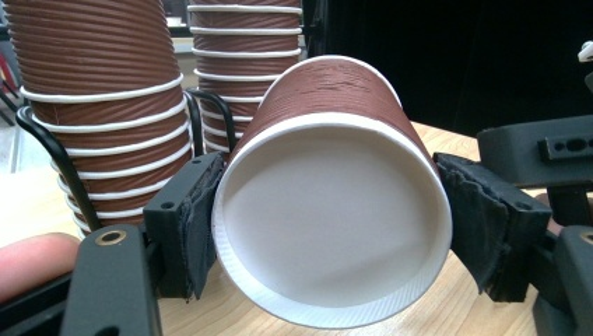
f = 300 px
depth at the cup seen at (329, 210) - 85 millimeters
pixel (59, 60) distance to camera - 148 millimeters
pixel (312, 123) depth estimate - 75 millimeters
